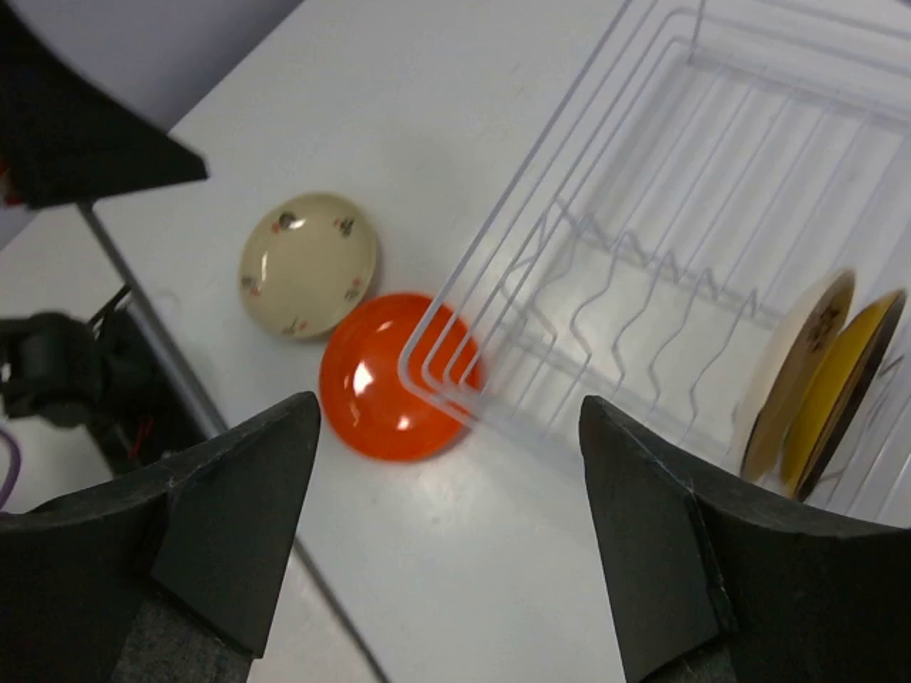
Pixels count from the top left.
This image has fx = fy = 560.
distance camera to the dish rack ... 18.4 in
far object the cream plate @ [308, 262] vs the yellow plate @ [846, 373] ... the cream plate
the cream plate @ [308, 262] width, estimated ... 5.8 in
